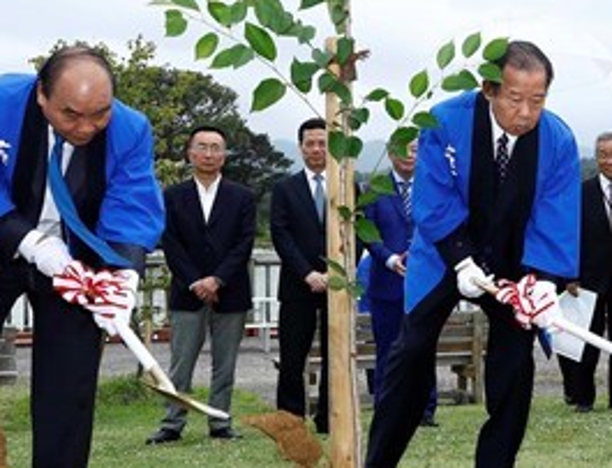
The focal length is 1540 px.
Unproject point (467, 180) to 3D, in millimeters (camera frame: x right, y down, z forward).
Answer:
(696, -229, 6613)

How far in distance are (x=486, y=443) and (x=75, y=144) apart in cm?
230

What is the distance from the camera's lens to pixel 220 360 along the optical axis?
10216mm

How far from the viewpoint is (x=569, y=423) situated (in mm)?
10301

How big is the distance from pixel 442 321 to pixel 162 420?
3.99m

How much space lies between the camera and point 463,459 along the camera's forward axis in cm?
847

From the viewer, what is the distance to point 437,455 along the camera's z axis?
870 cm

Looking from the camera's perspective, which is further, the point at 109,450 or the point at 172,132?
the point at 172,132

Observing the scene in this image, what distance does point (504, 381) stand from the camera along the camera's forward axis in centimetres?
679

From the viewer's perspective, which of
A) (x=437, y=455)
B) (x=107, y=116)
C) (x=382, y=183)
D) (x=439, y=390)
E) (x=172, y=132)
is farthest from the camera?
(x=172, y=132)

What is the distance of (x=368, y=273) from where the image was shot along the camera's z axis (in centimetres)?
1030

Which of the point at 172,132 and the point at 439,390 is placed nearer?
the point at 439,390

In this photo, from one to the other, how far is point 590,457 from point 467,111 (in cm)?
256

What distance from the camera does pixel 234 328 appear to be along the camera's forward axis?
1039 cm

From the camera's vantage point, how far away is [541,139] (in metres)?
6.75

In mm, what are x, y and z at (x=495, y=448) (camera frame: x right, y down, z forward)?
(845, 956, 6911)

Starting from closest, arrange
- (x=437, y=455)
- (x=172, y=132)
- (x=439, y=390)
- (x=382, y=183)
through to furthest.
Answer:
(x=382, y=183) → (x=437, y=455) → (x=439, y=390) → (x=172, y=132)

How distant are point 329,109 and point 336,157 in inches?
6.1

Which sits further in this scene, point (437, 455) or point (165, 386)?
point (437, 455)

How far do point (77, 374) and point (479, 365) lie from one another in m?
6.75

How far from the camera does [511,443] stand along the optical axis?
691 cm

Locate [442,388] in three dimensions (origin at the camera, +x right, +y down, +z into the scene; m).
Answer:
(1.26, 1.43, 14.30)

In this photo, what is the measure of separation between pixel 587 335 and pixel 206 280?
5.22 meters
